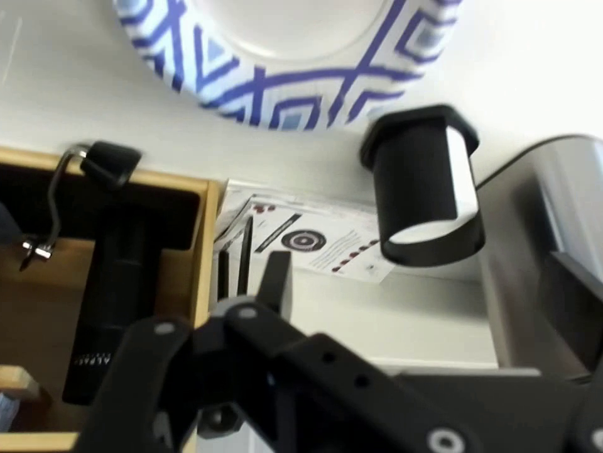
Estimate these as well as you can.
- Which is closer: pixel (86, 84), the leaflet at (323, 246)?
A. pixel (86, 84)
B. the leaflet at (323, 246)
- A.
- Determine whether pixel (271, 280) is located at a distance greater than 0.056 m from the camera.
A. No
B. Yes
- B.
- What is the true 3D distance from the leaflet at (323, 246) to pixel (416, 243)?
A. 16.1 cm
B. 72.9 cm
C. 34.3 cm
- A.
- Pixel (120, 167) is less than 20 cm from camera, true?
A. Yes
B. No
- B.
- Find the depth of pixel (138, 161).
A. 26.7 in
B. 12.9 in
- B.
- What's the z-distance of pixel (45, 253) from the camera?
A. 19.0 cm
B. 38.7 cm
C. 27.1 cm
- B.
